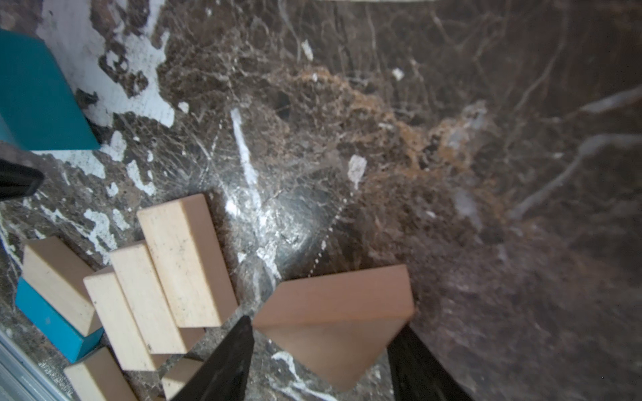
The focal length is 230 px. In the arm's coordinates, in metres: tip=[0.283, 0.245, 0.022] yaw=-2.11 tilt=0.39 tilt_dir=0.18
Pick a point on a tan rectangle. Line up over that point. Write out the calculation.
Tan rectangle: pixel (166, 339)
Spot straight below the gripper: (326, 310)
Offset right in the image ≈ -0.086 m
Offset up in the image ≈ -0.024 m
Image right, in the arm's axes = (cos(yaw), sin(yaw)) = (cos(-2.11), sin(-2.11)) = (-0.513, -0.858)
Image up, in the arm's axes = (-sin(yaw), cos(yaw)) = (0.858, -0.513)
Move = offset right × image right + offset up × image up = -0.086 × (-0.513, -0.858) + (-0.024) × (0.858, -0.513) = (0.024, 0.086) m
Target = tip + move = (0.283, 0.245) + (0.024, 0.086) = (0.307, 0.331) m
Distance to move = √(0.024² + 0.086²) = 0.089 m
Lined up before moving (within 0.02 m)? 0.089 ≥ 0.02, so no
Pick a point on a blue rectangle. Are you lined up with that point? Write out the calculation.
Blue rectangle: pixel (68, 340)
Spot straight below the gripper: (326, 310)
Offset right in the image ≈ -0.174 m
Offset up in the image ≈ -0.047 m
Image right, in the arm's axes = (cos(yaw), sin(yaw)) = (cos(-2.11), sin(-2.11)) = (-0.513, -0.858)
Image up, in the arm's axes = (-sin(yaw), cos(yaw)) = (0.858, -0.513)
Move = offset right × image right + offset up × image up = -0.174 × (-0.513, -0.858) + (-0.047) × (0.858, -0.513) = (0.049, 0.173) m
Target = tip + move = (0.283, 0.245) + (0.049, 0.173) = (0.332, 0.418) m
Distance to move = √(0.049² + 0.173²) = 0.180 m
Lined up (within 0.02 m)? 0.180 ≥ 0.02, so no
